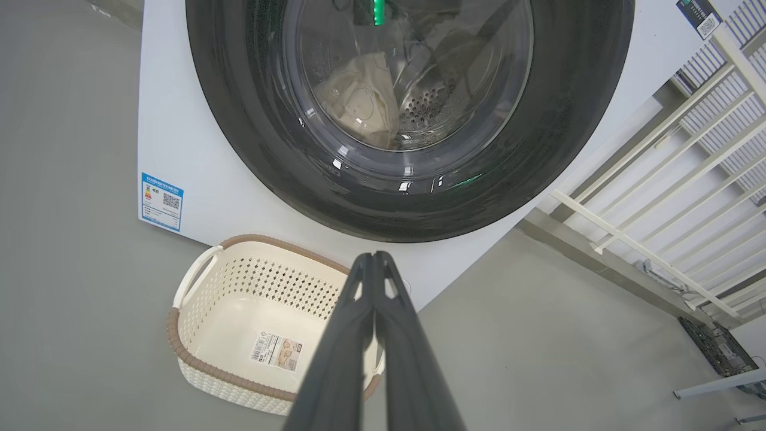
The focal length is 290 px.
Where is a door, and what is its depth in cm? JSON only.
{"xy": [419, 197], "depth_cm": 41.1}
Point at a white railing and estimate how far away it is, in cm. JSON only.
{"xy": [676, 185], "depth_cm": 135.5}
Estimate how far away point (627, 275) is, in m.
1.563
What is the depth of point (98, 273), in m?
0.420
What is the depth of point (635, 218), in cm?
148.0
